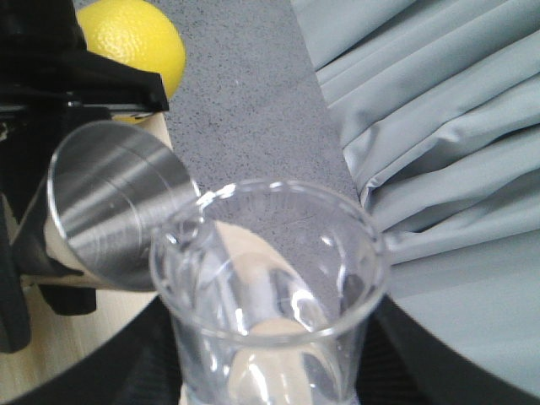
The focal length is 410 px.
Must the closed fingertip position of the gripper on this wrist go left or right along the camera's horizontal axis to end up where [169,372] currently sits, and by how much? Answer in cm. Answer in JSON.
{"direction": "left", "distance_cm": 2.3}

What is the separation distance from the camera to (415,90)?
522 millimetres

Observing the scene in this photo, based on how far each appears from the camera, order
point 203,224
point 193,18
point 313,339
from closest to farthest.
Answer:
1. point 313,339
2. point 203,224
3. point 193,18

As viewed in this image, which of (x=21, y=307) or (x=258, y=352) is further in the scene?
(x=21, y=307)

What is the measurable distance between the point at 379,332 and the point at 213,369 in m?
0.04

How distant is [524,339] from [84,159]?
1.725 ft

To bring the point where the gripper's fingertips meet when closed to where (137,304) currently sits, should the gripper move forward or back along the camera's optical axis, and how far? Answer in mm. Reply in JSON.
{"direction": "forward", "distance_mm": 117}

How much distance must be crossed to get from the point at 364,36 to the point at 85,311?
0.53 meters

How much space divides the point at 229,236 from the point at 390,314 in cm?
4.4

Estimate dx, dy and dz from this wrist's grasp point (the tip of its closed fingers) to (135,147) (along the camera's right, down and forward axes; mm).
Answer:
(-40, -45, 1)

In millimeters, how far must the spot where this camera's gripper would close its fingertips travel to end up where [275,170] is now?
315

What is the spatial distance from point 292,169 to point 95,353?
0.39m

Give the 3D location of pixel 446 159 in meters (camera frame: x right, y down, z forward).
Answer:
(0.206, -0.041, 0.493)

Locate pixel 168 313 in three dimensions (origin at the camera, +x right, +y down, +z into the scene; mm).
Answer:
(-23, 26, 91)

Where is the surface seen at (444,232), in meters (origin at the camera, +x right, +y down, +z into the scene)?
(0.205, 0.047, 0.497)

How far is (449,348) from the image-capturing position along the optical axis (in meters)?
0.08

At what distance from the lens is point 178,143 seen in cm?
32.9

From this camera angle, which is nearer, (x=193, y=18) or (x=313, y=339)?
(x=313, y=339)

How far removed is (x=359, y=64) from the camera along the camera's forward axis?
0.55m

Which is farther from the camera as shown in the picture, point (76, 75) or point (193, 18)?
point (193, 18)

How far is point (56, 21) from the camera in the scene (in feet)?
0.41

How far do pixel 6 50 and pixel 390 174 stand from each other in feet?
1.51

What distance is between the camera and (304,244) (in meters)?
0.11

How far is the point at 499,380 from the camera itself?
0.07 meters

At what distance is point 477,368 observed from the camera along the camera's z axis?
0.07 meters

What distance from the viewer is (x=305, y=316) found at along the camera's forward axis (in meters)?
0.12

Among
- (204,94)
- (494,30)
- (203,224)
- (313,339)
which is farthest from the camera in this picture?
(494,30)
